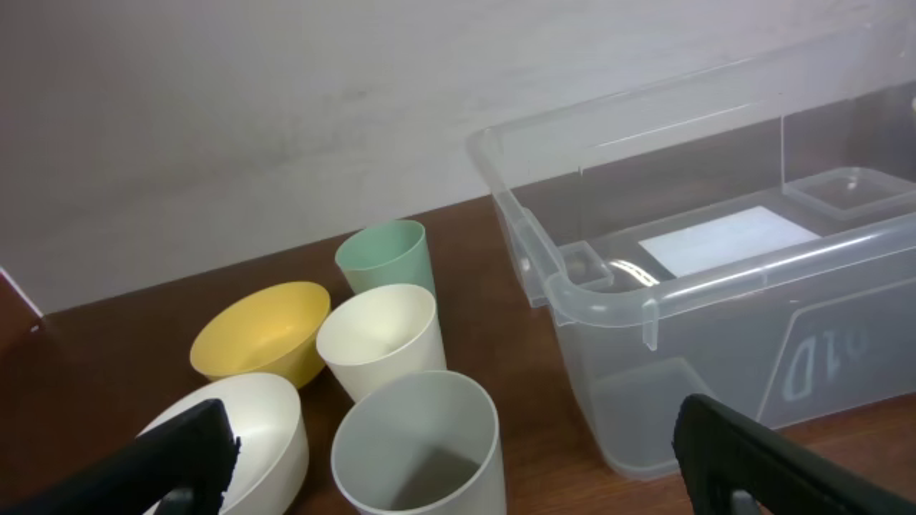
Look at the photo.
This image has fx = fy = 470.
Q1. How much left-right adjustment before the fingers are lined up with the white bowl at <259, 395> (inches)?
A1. 5.5 in left

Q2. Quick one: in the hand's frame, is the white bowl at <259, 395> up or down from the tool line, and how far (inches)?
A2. 6.2 in down

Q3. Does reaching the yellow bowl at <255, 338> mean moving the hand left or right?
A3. left

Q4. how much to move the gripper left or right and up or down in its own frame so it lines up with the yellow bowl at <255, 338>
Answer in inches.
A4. 7.5 in left, 7.2 in down

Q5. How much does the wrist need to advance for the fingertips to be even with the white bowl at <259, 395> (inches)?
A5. 7.1 in

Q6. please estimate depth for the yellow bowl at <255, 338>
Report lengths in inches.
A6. 16.9 in

